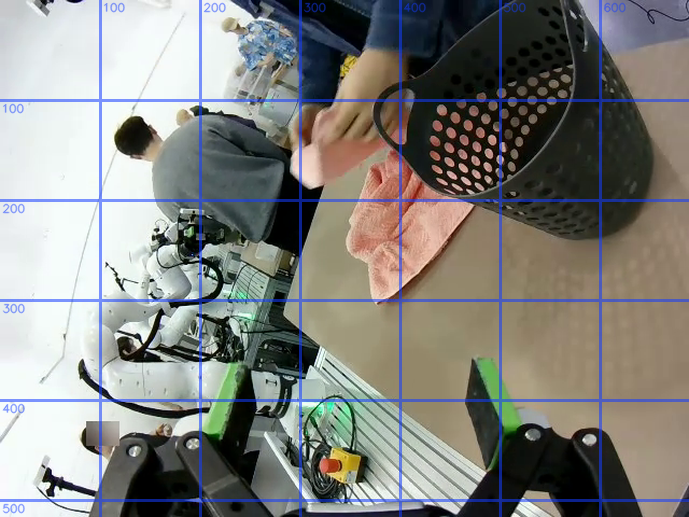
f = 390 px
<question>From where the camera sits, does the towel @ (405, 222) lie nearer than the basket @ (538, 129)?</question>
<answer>No.</answer>
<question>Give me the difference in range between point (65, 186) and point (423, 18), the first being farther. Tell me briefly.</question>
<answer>3052 mm farther.</answer>
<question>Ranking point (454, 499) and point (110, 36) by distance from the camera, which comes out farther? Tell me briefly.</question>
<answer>That's point (110, 36).</answer>
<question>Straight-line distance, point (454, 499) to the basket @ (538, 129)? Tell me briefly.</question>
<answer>632 mm</answer>
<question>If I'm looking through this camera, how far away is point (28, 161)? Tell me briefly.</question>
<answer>3190 mm or so.</answer>
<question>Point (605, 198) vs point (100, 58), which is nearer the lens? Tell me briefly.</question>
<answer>Point (605, 198) is the nearer one.</answer>
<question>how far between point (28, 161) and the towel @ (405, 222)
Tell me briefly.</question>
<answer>I'd say 4517 mm.</answer>
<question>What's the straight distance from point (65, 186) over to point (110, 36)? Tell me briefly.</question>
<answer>The distance is about 1825 mm.</answer>
